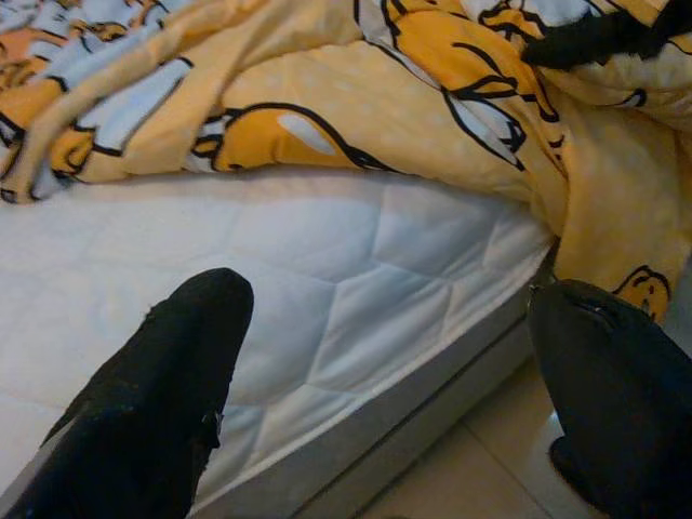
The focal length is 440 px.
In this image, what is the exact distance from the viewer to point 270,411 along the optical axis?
1.137 ft

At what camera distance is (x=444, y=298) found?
0.392 metres

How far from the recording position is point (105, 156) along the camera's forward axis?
0.358 metres

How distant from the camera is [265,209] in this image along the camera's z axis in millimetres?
349

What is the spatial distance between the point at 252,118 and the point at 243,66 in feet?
0.171

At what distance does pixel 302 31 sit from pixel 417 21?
99 mm

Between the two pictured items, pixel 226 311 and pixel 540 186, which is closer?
pixel 226 311

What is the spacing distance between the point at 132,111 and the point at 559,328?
0.390 metres

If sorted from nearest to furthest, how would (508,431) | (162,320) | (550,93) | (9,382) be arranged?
1. (162,320)
2. (9,382)
3. (550,93)
4. (508,431)

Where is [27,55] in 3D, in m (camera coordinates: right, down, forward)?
(-0.395, -0.250, 0.535)

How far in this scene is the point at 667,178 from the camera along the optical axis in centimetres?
40.4

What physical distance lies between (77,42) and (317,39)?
1.008ft

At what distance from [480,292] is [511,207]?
0.270 ft

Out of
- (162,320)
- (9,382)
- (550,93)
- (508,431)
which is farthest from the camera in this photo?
(508,431)

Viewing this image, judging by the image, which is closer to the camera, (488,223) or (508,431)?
(488,223)

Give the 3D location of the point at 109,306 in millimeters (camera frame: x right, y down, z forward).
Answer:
(-180, 35, 328)

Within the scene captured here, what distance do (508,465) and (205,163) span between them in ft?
2.409

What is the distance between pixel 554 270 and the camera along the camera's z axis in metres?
0.447

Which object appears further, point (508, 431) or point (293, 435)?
point (508, 431)

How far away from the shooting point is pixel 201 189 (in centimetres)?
36.7

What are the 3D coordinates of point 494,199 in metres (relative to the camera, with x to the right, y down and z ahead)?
(0.121, -0.051, 0.372)

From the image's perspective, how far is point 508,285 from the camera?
0.420 meters

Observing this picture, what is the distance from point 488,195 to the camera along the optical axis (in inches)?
14.47
